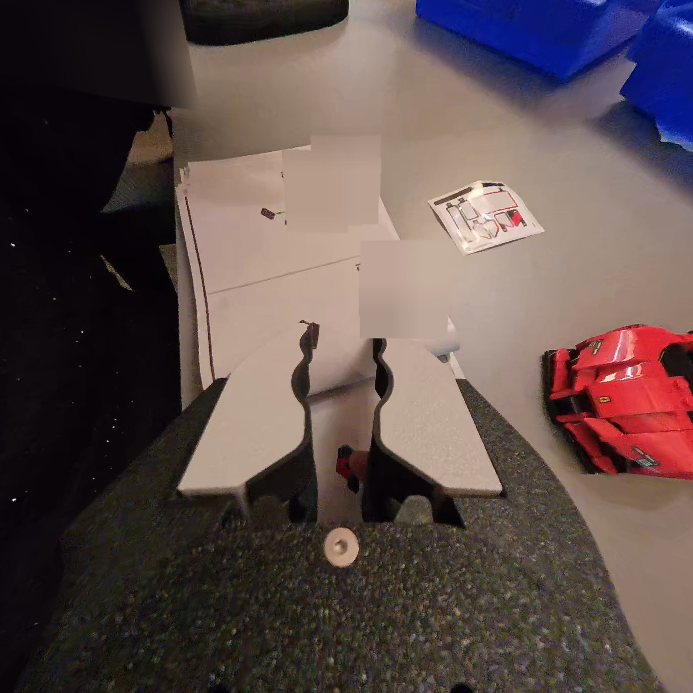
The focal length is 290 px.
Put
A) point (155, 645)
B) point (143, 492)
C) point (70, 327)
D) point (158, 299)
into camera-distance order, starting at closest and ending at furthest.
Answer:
point (155, 645)
point (143, 492)
point (70, 327)
point (158, 299)

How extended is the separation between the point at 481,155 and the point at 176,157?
23.9 cm

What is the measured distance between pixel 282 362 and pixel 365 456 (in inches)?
2.76

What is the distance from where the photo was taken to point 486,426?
7.8cm

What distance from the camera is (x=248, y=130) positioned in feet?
0.777

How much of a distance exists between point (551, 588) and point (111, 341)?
21.3 cm

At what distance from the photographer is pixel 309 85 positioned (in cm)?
26.5

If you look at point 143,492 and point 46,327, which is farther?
point 46,327

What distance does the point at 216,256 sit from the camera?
0.184 metres

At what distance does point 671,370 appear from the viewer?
140mm

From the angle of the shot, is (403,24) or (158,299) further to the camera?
(403,24)

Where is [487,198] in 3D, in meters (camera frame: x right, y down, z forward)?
(0.102, -0.107, 0.210)

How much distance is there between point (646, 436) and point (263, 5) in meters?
0.448

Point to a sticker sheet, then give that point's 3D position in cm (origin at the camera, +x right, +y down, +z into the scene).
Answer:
[485, 217], at (9.8, -9.0, 20.4)

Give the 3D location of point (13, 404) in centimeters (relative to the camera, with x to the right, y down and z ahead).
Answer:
(-14.3, 2.5, 12.5)

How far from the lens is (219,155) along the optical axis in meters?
0.224

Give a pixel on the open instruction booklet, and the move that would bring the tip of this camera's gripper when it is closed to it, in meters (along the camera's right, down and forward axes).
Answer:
(243,262), offset (-0.063, -0.044, 0.039)

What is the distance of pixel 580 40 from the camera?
0.231m

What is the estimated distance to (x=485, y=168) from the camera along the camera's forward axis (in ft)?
0.748
